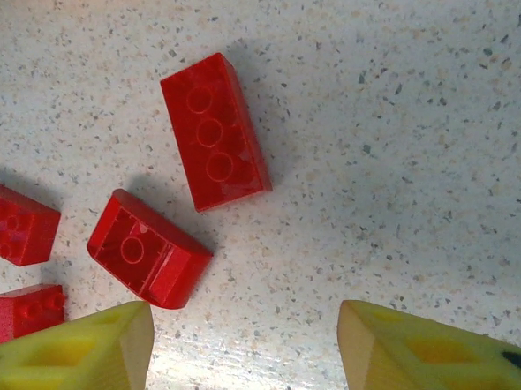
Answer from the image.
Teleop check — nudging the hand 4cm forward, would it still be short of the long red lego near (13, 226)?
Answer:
yes
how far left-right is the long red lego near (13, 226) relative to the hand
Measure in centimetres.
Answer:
13cm left
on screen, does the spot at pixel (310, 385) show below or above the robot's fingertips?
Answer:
below
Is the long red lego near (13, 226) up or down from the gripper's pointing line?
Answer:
down
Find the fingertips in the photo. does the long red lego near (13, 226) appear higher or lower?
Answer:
higher
